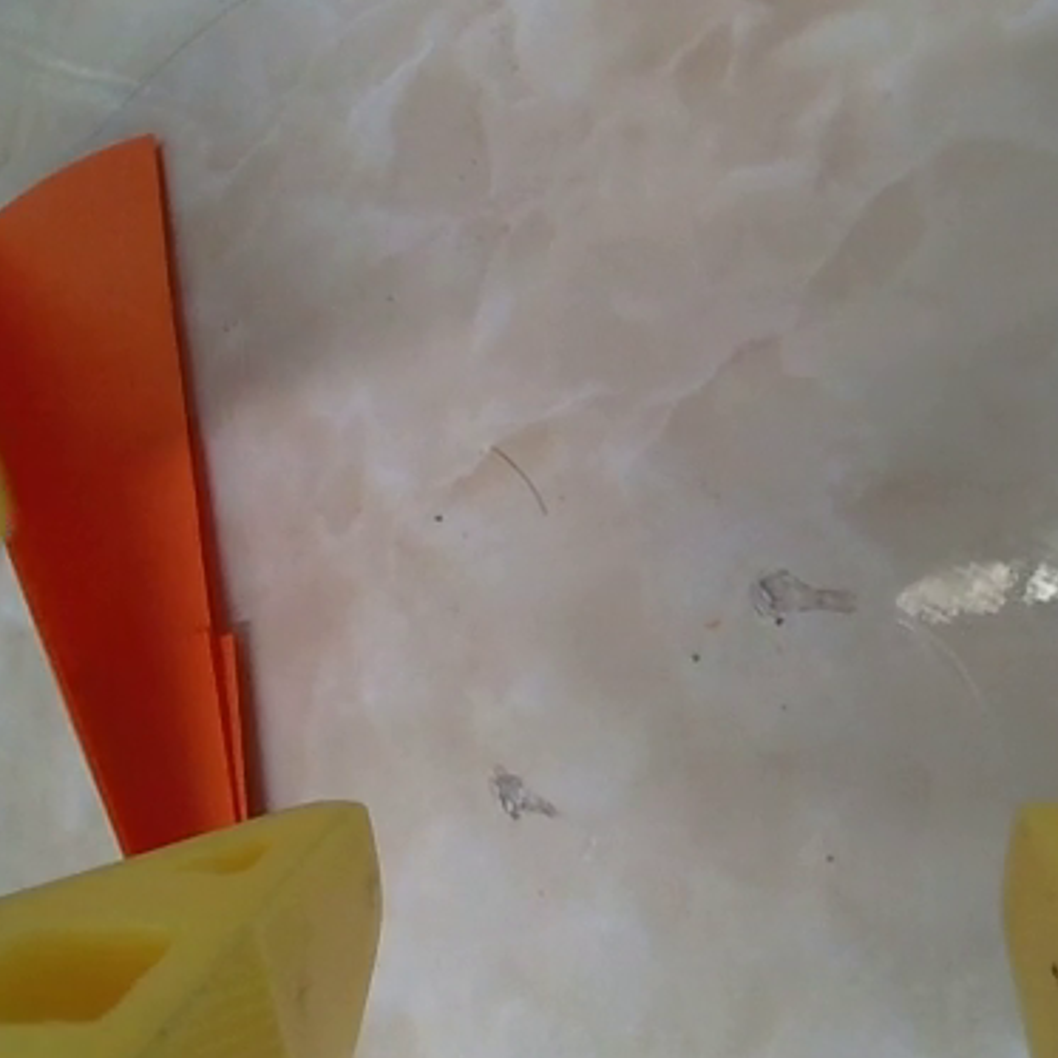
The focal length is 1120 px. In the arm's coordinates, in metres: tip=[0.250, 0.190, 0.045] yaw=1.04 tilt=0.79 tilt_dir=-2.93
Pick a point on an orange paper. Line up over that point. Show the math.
Orange paper: at (58, 293)
Where the gripper would land: (889, 777)
Offset right in the image ~ -0.181 m
Offset up in the image ~ 0.078 m
Image right, in the arm's axes = (cos(yaw), sin(yaw)) = (cos(1.04), sin(1.04)) = (0.506, 0.862)
Image up, in the arm's axes = (-sin(yaw), cos(yaw)) = (-0.862, 0.506)
Move = offset right * image right + offset up * image up = -0.181 * (0.506, 0.862) + 0.078 * (-0.862, 0.506) = (-0.159, -0.117) m
Goal = tip + move = (0.250, 0.190) + (-0.159, -0.117) = (0.091, 0.073) m
Length of the move = sqrt((-0.159)**2 + (-0.117)**2) = 0.197 m
Lined up before the move (within 0.02 m)? 0.197 >= 0.02, so no
